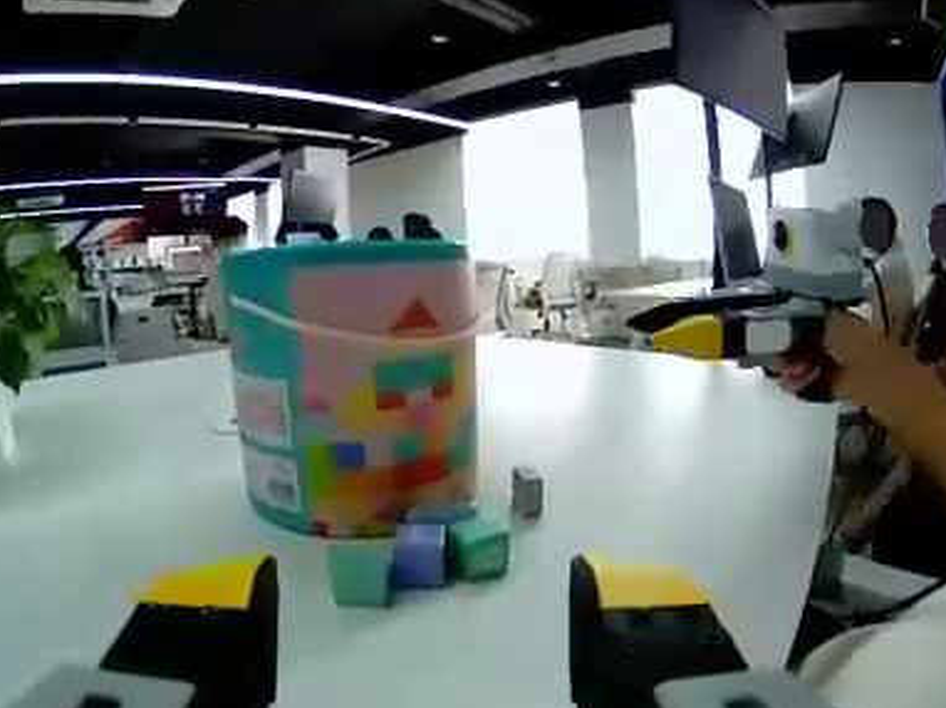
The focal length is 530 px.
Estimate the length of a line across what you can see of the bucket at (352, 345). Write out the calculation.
True size ≈ 17.0 cm
Opposite edges: (236, 394), (473, 383)
Size in the image = sqrt((473 - 236)^2 + (394 - 383)^2) = 237 px
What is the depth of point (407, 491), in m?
0.35
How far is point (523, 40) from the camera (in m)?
4.11
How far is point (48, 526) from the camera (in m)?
0.33
